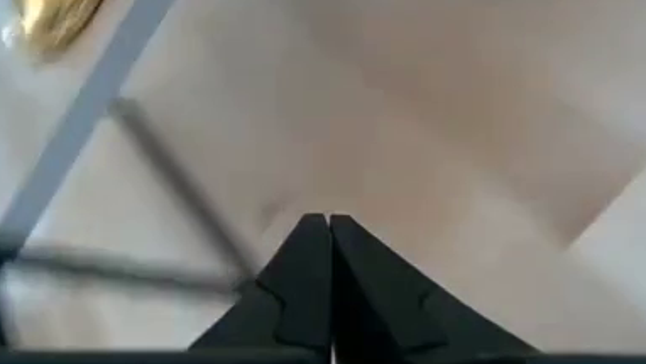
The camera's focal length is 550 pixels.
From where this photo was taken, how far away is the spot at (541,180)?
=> I'd estimate 21.8 centimetres.
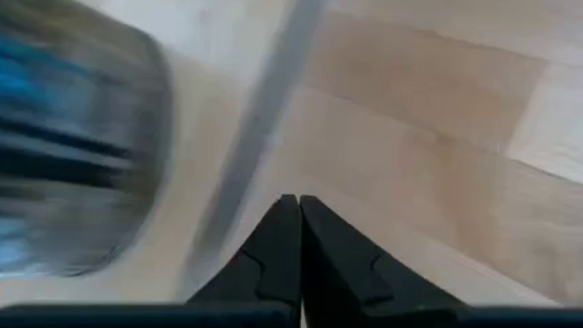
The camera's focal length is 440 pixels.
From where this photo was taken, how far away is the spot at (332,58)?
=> I'd estimate 26.0 centimetres.
